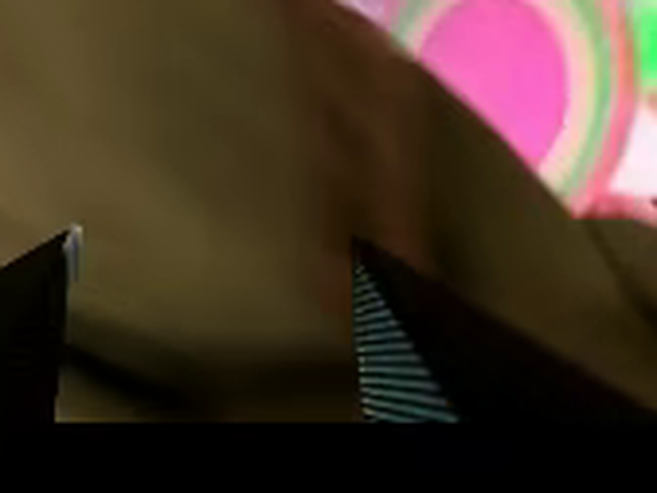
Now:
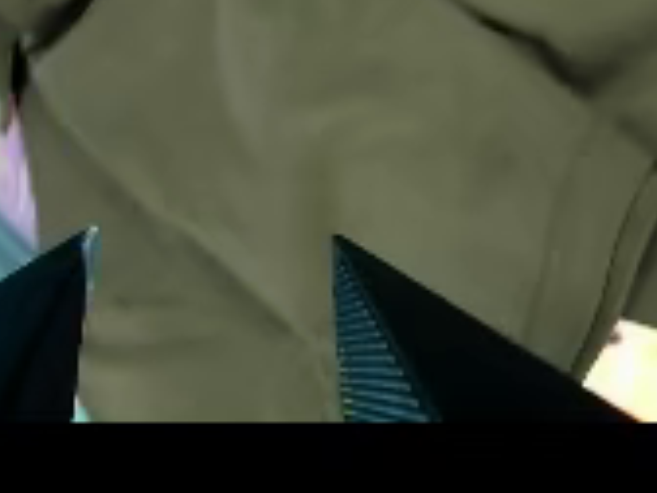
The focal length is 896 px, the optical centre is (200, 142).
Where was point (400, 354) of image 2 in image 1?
on the gripper
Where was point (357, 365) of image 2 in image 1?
on the gripper
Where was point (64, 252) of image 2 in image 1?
on the gripper
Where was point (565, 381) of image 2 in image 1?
on the gripper
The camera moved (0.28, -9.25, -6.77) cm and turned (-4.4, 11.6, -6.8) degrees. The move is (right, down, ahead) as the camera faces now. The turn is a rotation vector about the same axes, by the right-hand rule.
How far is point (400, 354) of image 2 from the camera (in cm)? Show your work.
Match in image 1: it moves with the camera, so can't triangulate
Depth by eye ~ 14.7 cm
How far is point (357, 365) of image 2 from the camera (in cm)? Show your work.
Match in image 1: it moves with the camera, so can't triangulate
Depth by eye ~ 17.5 cm
